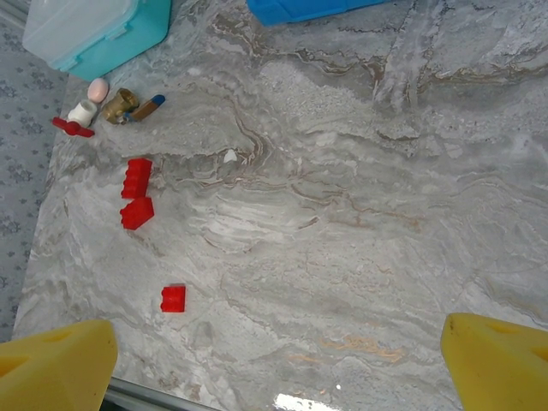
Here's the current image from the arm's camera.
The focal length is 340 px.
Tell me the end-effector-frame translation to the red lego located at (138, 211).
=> 7.8 inches left / 5.6 inches down / 14.3 inches forward
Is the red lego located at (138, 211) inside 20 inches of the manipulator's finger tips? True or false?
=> true
